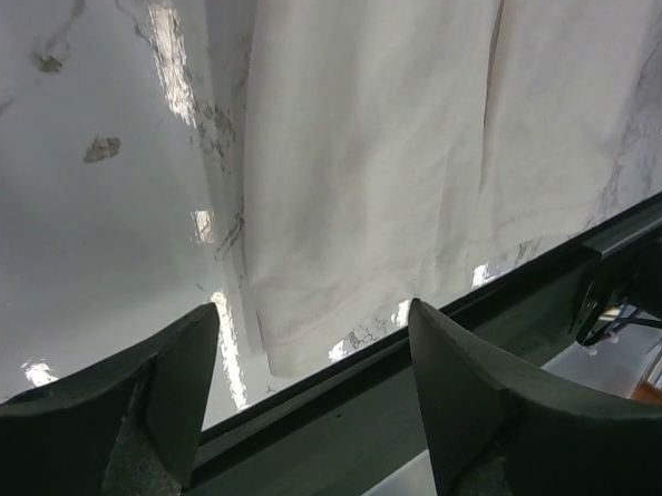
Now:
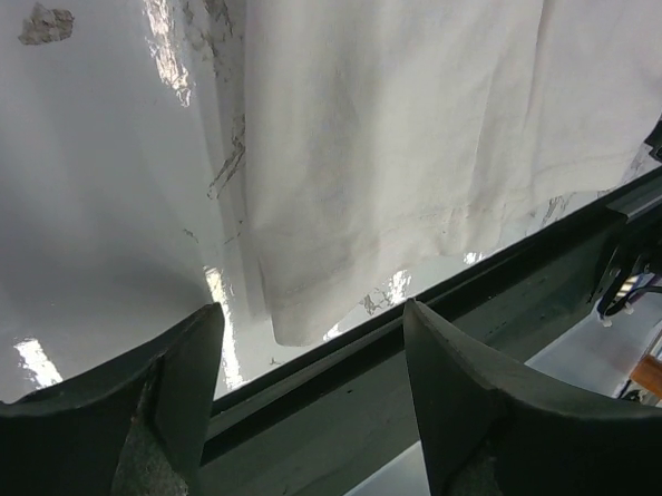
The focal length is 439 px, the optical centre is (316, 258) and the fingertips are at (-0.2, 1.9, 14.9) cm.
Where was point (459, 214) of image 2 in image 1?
[428, 264]
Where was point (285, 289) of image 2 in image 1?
[278, 330]
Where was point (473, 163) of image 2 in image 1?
[436, 223]
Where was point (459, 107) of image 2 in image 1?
[420, 182]
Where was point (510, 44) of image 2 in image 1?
[460, 133]
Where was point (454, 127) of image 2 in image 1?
[417, 197]
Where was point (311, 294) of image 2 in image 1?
[301, 334]
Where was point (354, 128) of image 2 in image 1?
[333, 203]
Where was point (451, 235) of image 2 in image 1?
[422, 282]
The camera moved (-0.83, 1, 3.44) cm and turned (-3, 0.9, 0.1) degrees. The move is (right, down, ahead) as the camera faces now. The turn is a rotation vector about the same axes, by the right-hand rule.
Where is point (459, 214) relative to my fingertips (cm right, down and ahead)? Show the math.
Match in image 1: (428, 264)
Lens distortion: small
With the camera's turn undone = (428, 264) rotated by (3, -0.9, -0.1) degrees = (421, 241)
Shift in x = 421 - 459 = -38 px
Pixels from centre = 421 - 316 = 105 px
Depth = (focal length * move right - pixels from centre * move ahead) / shift = (439 * (-0.83) - 105 * 3.44) / (-38) = (-364.37 - 361.2) / (-38) = -725.57 / (-38) = 19.1 cm
Right of the camera = (x - centre x) * depth / focal length = (459 - 316) * 19.1 / 439 = 6.2 cm
Down from the camera = (y - centre y) * depth / focal length = (214 - 258) * 19.1 / 439 = -1.9 cm
From the fingertips = (right, down, depth) - fingertips = (6.2, -1.9, 19.1) - (-0.2, 1.9, 14.9) = (6.4, -3.8, 4.2) cm
Is that point where the fingertips would close? no
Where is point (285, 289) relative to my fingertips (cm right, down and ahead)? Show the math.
Match in image 1: (278, 330)
Lens distortion: small
With the camera's turn undone = (278, 330) rotated by (3, -0.9, -0.1) degrees = (271, 307)
Shift in y = 307 - 289 = 18 px
Pixels from centre = 307 - 258 = 49 px
Depth = (focal length * move down - pixels from centre * move ahead) / shift = (439 * 1 - 49 * 3.44) / 18 = (439 - 168.56) / 18 = 270.44 / 18 = 15.0 cm
Right of the camera = (x - centre x) * depth / focal length = (285 - 316) * 15.0 / 439 = -1.1 cm
Down from the camera = (y - centre y) * depth / focal length = (289 - 258) * 15.0 / 439 = 1.1 cm
From the fingertips = (right, down, depth) - fingertips = (-1.1, 1.1, 15.0) - (-0.2, 1.9, 14.9) = (-0.9, -0.8, 0.1) cm
Is that point where the fingertips would close? maybe
